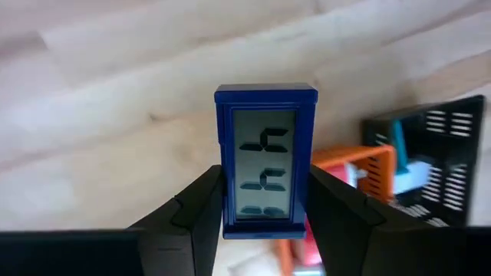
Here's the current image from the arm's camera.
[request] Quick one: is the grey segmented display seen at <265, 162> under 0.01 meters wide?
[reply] no
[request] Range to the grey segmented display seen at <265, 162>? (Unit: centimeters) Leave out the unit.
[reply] 9.6
